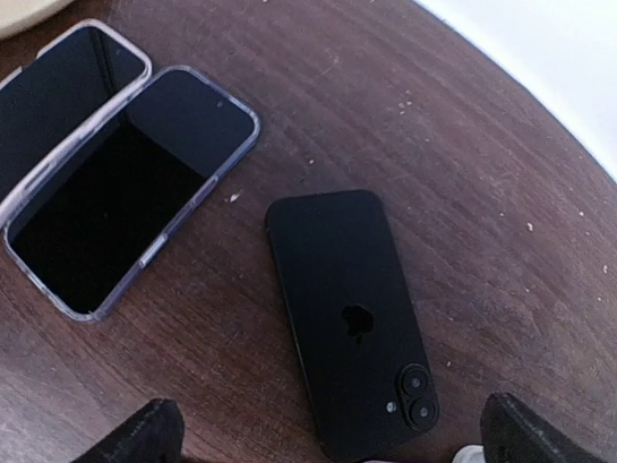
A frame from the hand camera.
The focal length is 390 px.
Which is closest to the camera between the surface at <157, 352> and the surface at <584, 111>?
The surface at <157, 352>.
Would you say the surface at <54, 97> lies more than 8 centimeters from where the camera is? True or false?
true
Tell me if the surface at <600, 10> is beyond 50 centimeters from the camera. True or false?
false
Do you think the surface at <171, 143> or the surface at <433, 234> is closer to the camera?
The surface at <171, 143> is closer to the camera.
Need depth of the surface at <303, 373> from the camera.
Depth: 18.4 centimeters.
